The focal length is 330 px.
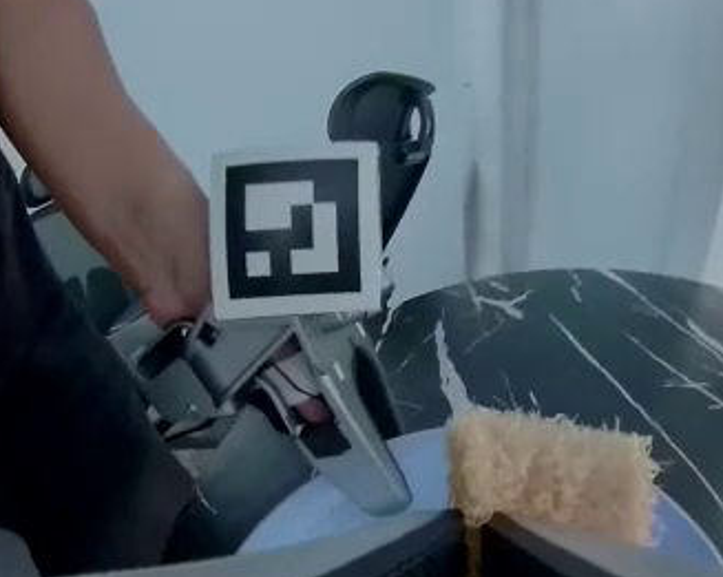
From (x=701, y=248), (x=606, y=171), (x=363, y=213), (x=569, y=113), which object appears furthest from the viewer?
(x=569, y=113)

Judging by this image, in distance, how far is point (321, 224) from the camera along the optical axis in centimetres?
13.1

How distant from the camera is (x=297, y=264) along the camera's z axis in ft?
0.434

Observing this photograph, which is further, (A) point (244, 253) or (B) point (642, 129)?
(B) point (642, 129)

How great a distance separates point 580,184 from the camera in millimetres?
749

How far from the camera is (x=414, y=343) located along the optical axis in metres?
0.360

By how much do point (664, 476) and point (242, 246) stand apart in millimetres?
277

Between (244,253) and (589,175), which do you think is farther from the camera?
(589,175)

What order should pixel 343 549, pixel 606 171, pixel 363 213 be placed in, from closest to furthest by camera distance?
1. pixel 343 549
2. pixel 363 213
3. pixel 606 171

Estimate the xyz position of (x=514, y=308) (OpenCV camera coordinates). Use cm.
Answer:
(18.9, 2.2, 38.9)

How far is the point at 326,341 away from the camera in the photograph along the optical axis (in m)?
0.159

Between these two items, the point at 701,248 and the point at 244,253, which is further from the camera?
the point at 701,248

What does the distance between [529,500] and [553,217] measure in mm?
1029

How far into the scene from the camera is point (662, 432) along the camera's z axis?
0.166 metres

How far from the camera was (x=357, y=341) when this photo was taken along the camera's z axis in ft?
0.659

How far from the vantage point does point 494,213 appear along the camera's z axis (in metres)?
0.972

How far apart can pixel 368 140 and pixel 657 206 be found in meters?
0.604

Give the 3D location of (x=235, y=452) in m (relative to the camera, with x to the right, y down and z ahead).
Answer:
(-0.111, 0.130, 0.266)

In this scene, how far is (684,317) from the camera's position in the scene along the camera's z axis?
0.944 ft

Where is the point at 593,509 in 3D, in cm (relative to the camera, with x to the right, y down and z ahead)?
(6.6, 6.7, 7.0)

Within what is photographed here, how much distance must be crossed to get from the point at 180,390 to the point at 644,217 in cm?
77.3

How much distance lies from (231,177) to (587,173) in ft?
2.881

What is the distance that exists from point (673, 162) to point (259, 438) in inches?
29.34
